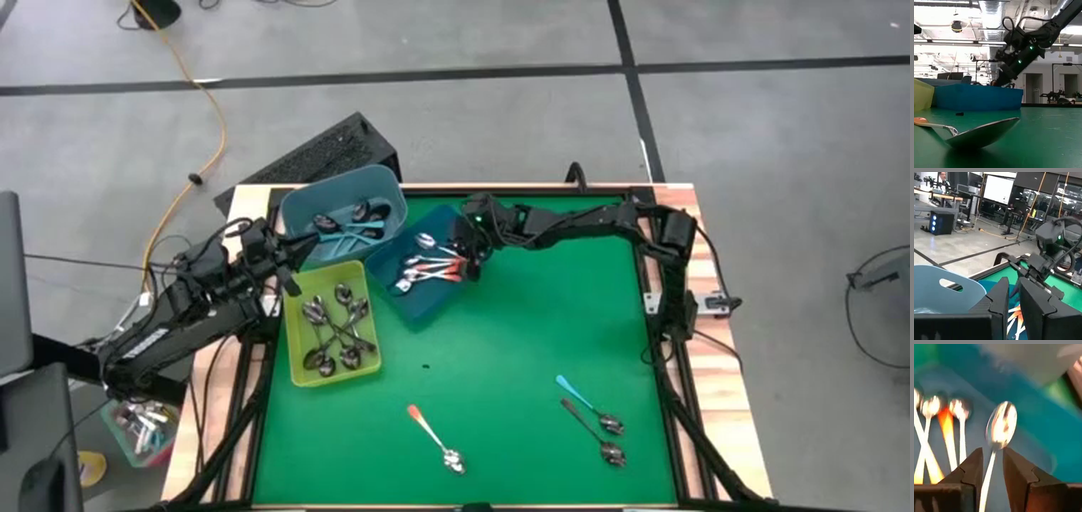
the spoon at (x=999, y=432) offset left or right of the jaws (millimeters; count right as positive) ... +18
fingers to the spoon at (x=999, y=432) forward along the gripper's pointing direction (millimeters) ... 77
